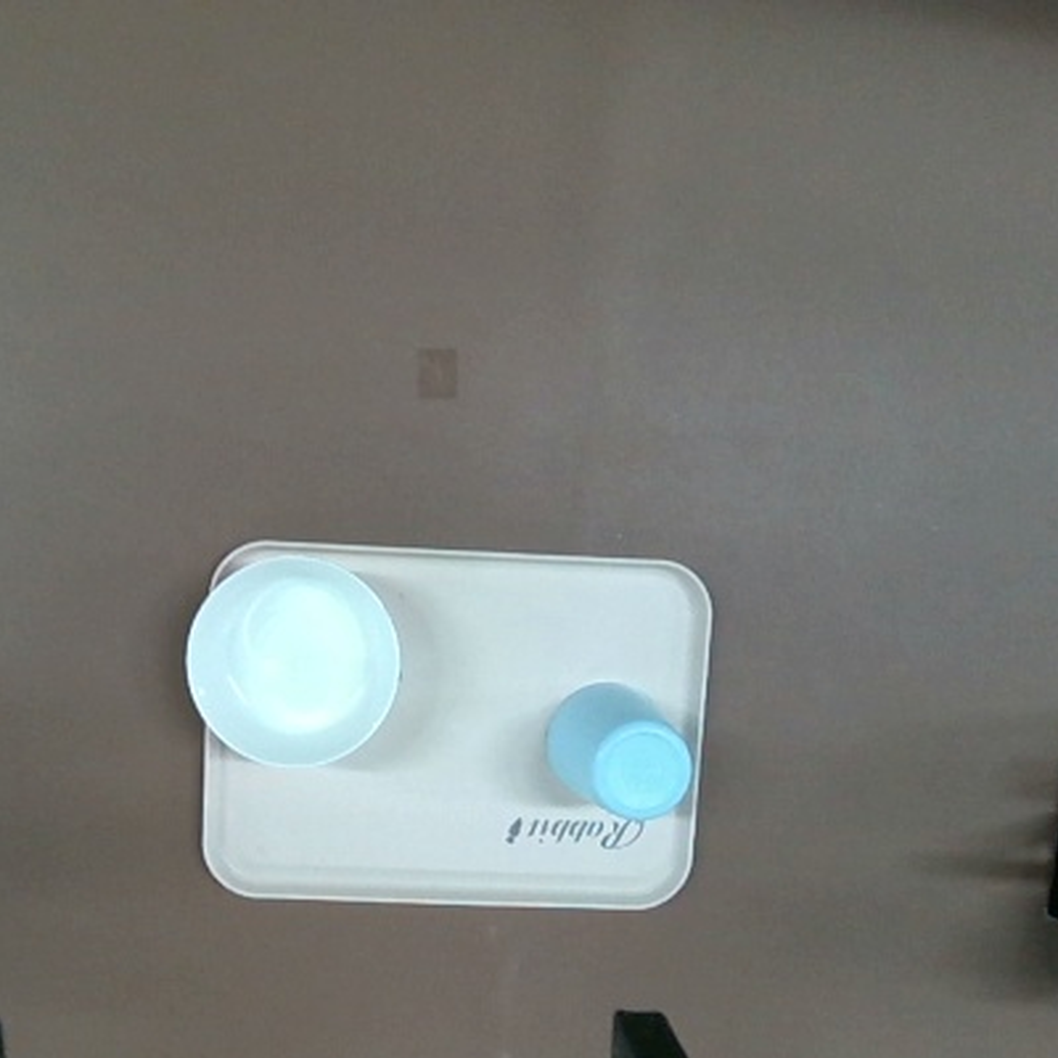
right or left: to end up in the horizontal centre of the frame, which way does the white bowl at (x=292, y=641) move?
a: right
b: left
a
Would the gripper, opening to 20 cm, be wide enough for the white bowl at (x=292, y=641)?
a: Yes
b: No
a
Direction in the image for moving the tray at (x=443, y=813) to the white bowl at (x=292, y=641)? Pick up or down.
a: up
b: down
a
